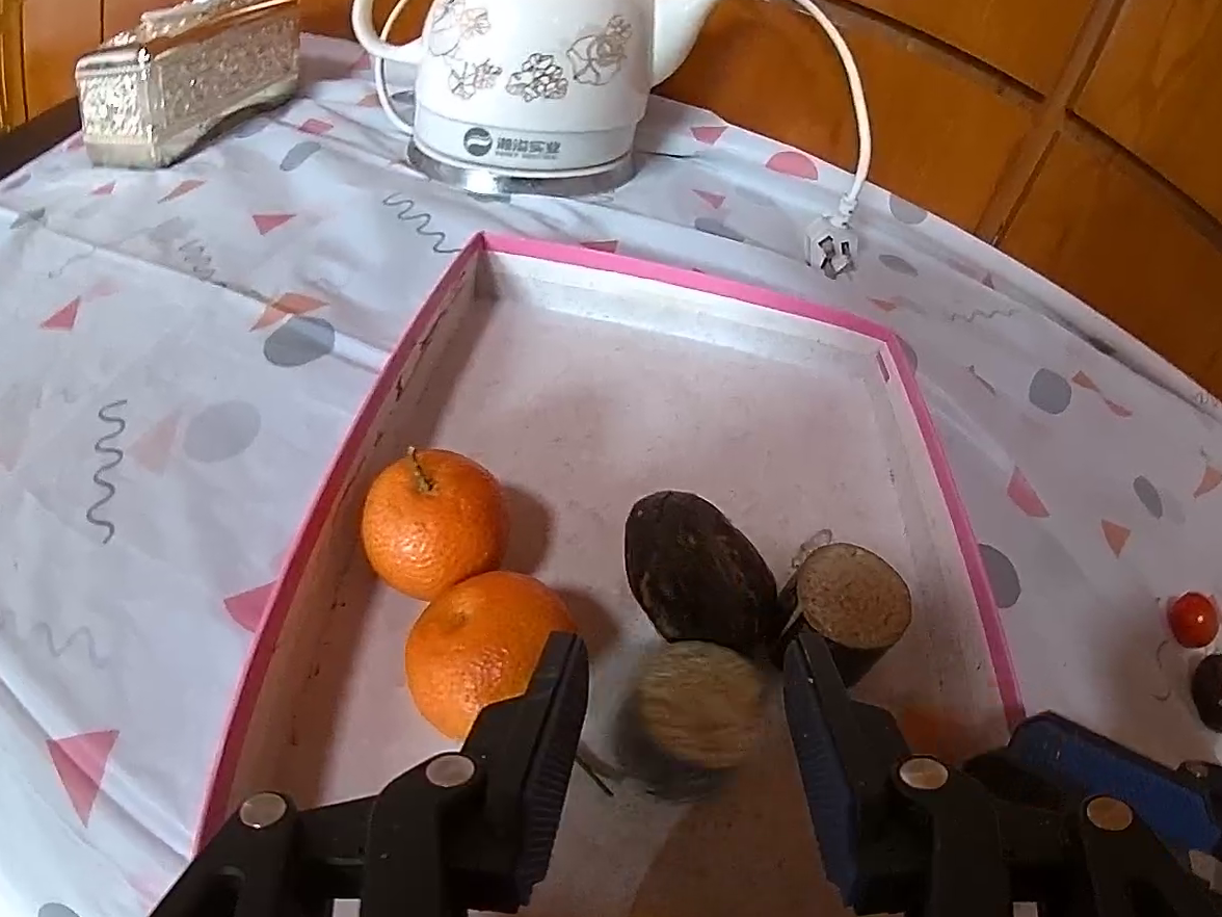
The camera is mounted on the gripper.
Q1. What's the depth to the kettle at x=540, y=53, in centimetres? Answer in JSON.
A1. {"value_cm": 27.8}

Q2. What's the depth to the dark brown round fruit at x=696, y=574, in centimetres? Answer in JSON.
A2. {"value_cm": 15.3}

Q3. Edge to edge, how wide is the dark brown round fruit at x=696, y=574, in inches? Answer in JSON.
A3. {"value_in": 2.0}

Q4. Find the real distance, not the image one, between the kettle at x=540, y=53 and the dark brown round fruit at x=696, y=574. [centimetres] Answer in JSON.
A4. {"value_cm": 28.9}

